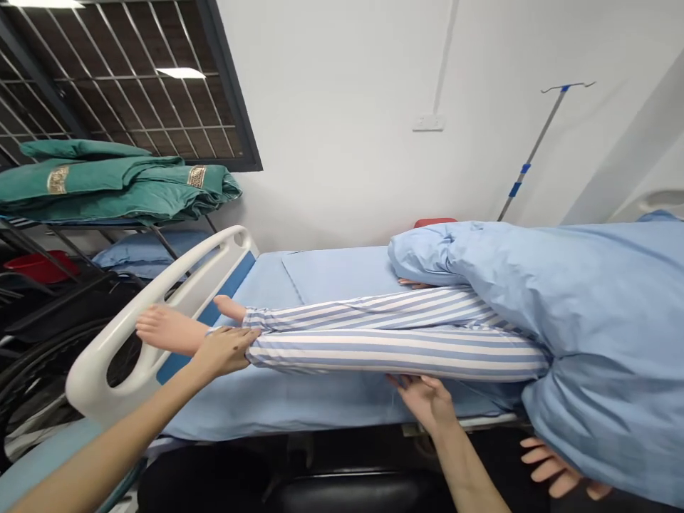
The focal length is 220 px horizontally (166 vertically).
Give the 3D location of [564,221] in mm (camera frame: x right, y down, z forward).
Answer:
(1402, -287, 1364)

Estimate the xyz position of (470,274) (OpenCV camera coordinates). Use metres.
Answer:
(0.349, 0.066, 0.593)

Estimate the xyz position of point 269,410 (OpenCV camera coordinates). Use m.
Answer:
(-0.159, 0.449, 0.490)

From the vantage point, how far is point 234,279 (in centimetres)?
90.5

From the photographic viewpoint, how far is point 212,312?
0.743m

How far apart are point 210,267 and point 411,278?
2.409ft

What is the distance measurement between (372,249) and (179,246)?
1279 mm

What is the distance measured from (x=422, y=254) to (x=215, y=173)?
1.109 meters

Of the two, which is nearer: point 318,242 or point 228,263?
point 228,263

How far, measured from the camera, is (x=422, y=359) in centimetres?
39.1

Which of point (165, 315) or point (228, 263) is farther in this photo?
point (228, 263)

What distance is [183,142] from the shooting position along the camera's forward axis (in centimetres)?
136.1

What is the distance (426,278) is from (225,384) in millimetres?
721

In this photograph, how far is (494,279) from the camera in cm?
52.2

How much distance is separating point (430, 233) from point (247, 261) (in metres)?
0.812

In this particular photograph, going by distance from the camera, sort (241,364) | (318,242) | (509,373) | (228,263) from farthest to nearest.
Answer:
(318,242) > (228,263) > (509,373) > (241,364)

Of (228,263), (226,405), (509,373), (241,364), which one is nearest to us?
(241,364)

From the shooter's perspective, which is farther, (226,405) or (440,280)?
(440,280)

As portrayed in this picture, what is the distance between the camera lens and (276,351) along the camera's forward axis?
0.399 meters

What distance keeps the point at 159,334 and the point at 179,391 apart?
0.411 feet

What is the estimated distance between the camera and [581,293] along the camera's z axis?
38.9 centimetres

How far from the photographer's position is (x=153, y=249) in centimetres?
132.6

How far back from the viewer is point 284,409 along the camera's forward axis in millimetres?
490
